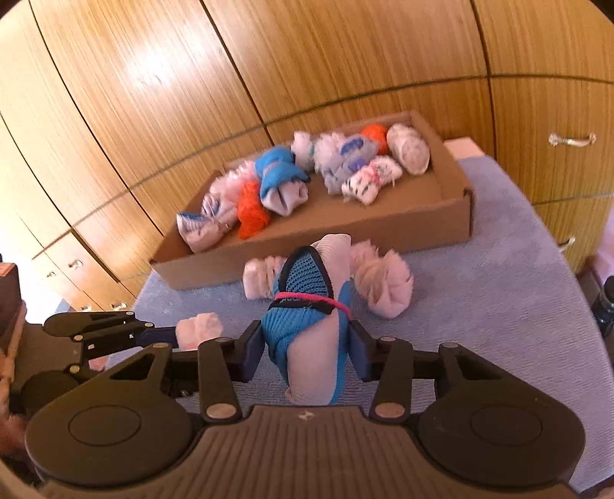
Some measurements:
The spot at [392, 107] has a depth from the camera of 0.34 meters.
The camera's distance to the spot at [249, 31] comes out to 0.28 meters.
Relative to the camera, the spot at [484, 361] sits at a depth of 0.07 meters.
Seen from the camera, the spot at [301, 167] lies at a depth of 0.38 meters.
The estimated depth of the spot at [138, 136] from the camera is 0.41 meters.
